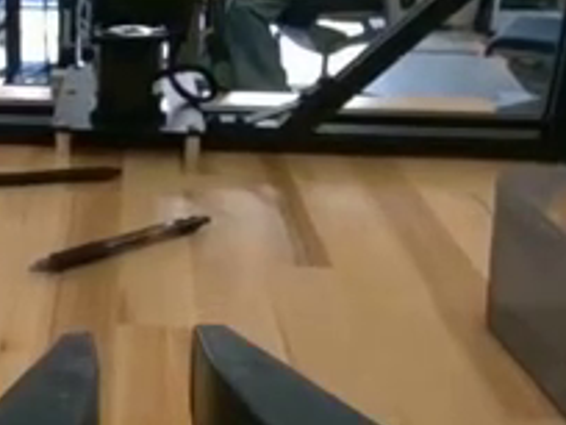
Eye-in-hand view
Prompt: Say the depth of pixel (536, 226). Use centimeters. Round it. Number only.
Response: 48

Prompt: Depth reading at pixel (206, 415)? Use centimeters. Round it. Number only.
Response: 10

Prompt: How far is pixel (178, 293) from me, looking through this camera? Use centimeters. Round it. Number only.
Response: 52

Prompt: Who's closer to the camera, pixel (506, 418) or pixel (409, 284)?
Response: pixel (506, 418)

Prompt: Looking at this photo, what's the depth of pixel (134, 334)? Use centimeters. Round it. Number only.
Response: 47

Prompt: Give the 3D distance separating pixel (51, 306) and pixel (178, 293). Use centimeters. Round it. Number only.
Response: 8

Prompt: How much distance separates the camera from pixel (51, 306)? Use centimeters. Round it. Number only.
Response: 49

